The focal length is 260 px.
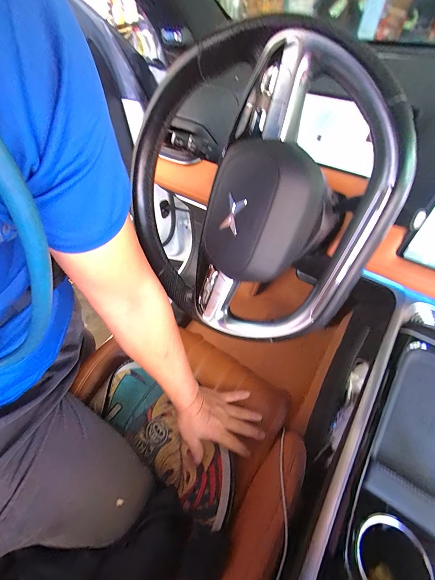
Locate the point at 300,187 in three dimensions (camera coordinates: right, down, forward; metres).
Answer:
(0.093, -0.115, 0.287)

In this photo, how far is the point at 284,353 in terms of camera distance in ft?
3.370

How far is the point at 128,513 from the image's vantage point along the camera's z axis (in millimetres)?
426

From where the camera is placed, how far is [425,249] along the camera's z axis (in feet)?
1.872

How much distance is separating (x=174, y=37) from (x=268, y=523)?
96.1cm

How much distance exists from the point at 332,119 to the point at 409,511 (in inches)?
21.91

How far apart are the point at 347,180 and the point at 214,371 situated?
472mm

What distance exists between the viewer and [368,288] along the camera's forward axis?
0.768 m

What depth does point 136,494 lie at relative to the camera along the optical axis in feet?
1.445

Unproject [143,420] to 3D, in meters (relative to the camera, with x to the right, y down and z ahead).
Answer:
(-0.154, 0.271, 0.534)

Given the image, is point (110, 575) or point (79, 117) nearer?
point (79, 117)

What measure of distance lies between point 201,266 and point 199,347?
0.316 meters

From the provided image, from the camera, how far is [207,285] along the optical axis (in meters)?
0.384

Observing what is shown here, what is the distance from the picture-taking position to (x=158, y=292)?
353 mm

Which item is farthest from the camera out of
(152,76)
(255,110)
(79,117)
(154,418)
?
(152,76)

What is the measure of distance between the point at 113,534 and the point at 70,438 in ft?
0.538

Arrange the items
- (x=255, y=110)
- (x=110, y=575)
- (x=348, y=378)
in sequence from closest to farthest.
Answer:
(x=255, y=110) → (x=110, y=575) → (x=348, y=378)

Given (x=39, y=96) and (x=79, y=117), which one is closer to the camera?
(x=39, y=96)

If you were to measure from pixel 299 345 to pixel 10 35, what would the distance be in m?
1.026

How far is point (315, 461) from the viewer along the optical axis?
0.537 meters

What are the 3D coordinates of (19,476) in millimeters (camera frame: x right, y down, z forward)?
(-275, 260, 356)

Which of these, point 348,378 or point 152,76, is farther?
point 152,76

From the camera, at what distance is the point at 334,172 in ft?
1.537
